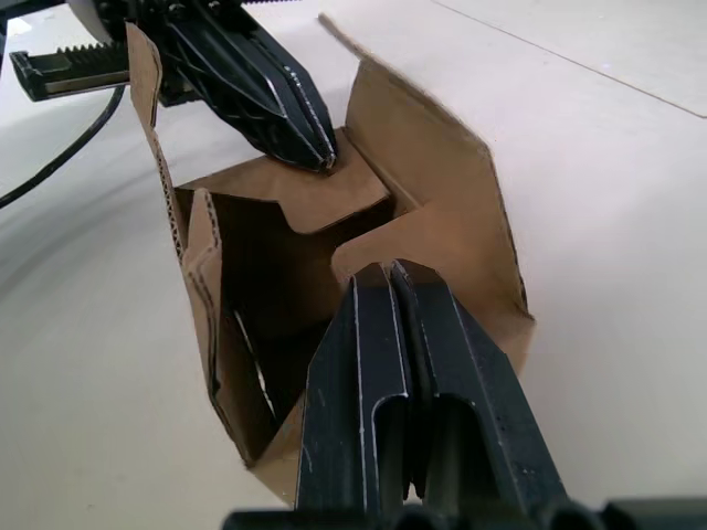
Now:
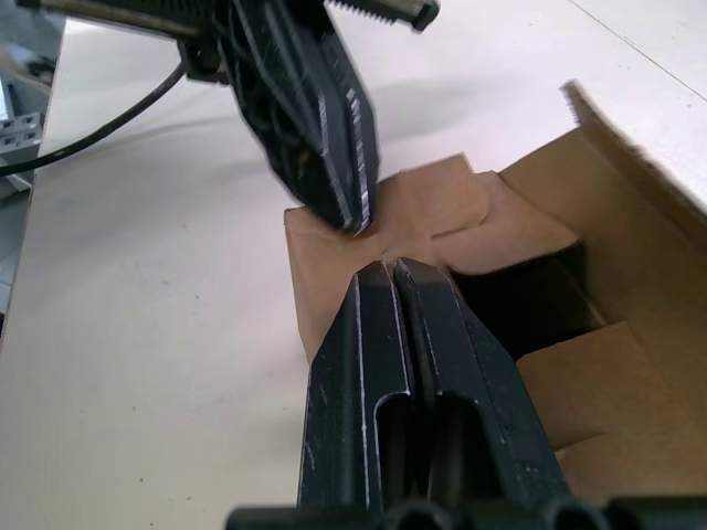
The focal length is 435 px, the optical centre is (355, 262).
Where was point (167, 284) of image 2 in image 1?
[96, 309]
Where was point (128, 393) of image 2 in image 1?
[65, 408]
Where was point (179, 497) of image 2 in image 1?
[116, 485]
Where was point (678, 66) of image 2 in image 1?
[534, 32]
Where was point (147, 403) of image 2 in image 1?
[83, 412]
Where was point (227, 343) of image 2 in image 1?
[153, 346]
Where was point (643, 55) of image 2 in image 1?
[504, 30]
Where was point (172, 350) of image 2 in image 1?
[104, 362]
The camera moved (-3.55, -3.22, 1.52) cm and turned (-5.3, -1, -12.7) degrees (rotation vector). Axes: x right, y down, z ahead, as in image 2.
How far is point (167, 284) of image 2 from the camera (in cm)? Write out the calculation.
Same point in image 1: (96, 309)
Lens distortion: small
With the camera's turn undone = (96, 309) rotated by (5.3, 1, 12.7) degrees = (107, 212)
Shift in y = 212 - 284 = -72 px
Pixels from centre = 212 - 262 = -50 px
Depth = (focal length · move down - pixels from centre · move ahead) / shift = (435 · (-3.22) - (-50) · 1.52) / (-72) = (-1400.7 - (-76)) / (-72) = -1324.7 / (-72) = 18.4 cm
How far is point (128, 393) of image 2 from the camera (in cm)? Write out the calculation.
Same point in image 1: (65, 408)
Lens distortion: small
With the camera's turn undone = (65, 408) rotated by (5.3, 1, 12.7) degrees = (61, 300)
Shift in y = 300 - 393 = -93 px
Pixels from centre = 300 - 262 = 38 px
Depth = (focal length · move down - pixels from centre · move ahead) / shift = (435 · (-3.22) - 38 · 1.52) / (-93) = (-1400.7 - 57.76) / (-93) = -1458.46 / (-93) = 15.7 cm
